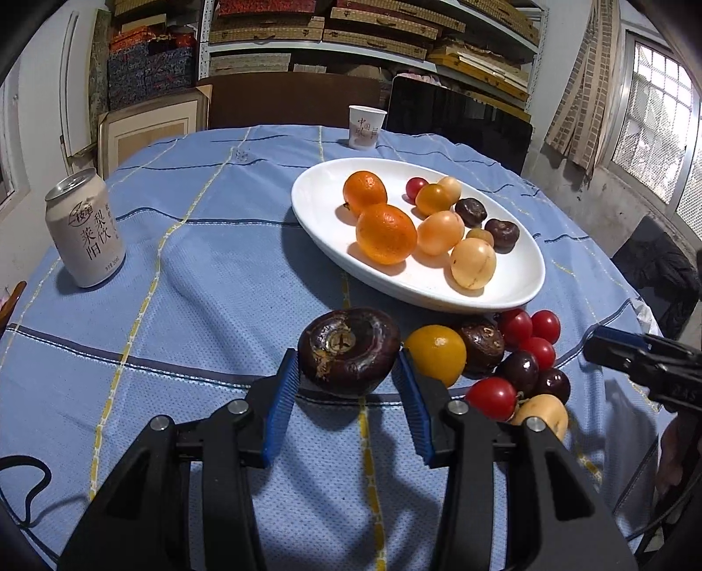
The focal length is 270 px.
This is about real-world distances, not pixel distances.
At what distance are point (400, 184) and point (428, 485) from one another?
0.316 m

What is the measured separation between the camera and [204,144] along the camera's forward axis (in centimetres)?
41.5

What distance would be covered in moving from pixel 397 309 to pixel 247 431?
143 mm

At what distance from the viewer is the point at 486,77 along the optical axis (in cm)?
99.6

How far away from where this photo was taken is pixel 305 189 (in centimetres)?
23.5

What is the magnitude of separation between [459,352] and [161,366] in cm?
17.2

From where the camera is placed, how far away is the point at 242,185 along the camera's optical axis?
29.6 centimetres

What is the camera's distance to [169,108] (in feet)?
2.716

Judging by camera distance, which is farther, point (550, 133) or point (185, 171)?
point (550, 133)

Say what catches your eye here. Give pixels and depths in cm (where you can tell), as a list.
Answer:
- blue tablecloth [197, 286]: 16.7 cm
- dark brown water chestnut [348, 348]
- white oval plate [316, 197]: 24.8 cm
- paper cup [366, 128]: 43.1 cm
- drink can [86, 229]

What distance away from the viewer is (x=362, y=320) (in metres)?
0.120

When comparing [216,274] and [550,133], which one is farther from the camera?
[550,133]

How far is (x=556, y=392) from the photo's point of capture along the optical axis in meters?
0.121

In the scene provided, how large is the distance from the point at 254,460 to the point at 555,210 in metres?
0.610

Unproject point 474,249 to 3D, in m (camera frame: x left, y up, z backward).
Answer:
(-0.097, 0.031, -0.189)

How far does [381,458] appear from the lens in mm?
116

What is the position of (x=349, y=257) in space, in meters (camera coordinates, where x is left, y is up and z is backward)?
(-0.001, 0.019, -0.161)

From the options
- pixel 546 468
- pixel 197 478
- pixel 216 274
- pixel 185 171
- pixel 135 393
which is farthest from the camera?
pixel 185 171
